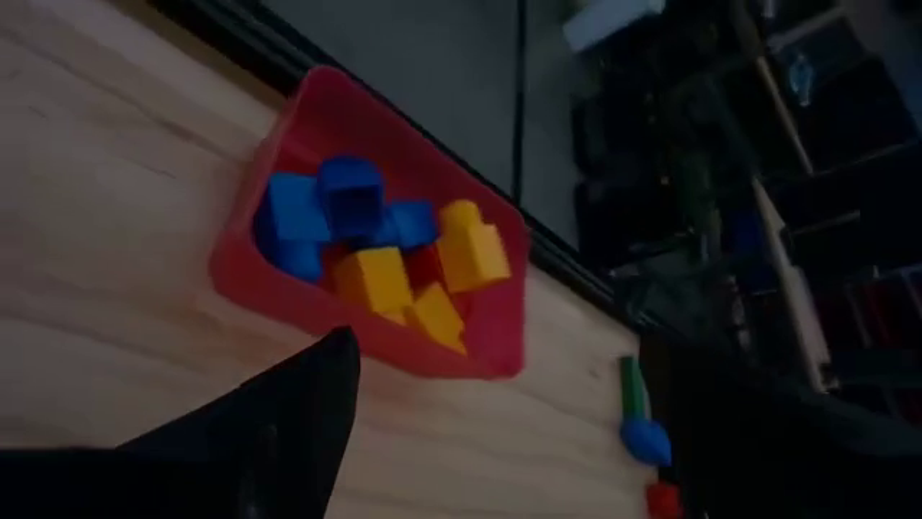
Tap the small blue block located at x=644, y=438 on its side nearest the yellow block located at x=471, y=251. Does it scoot right or left as the camera sees it?
right

Suppose the yellow block located at x=471, y=251 got nudged directly away from the small blue block located at x=644, y=438. Would it move to the left or right in the image?
left

Suppose a depth sensor's output is colored so far things are bright and near things are dark. Which of the small blue block located at x=644, y=438 or the yellow block located at x=471, y=251 shows up brighter?
the small blue block

If you ran a tape measure from the lens to each object, which of the small blue block located at x=644, y=438 or the yellow block located at x=471, y=251 would give the larger reading?
the small blue block

